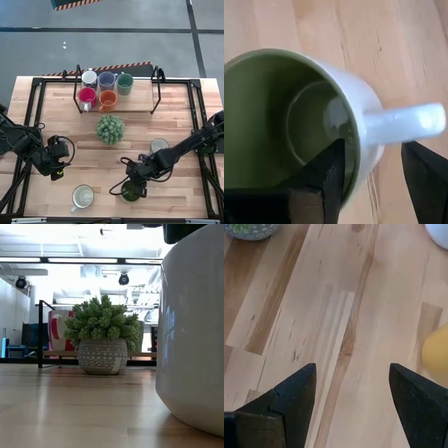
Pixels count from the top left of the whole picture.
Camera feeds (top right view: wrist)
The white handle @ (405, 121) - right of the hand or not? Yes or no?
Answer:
Yes
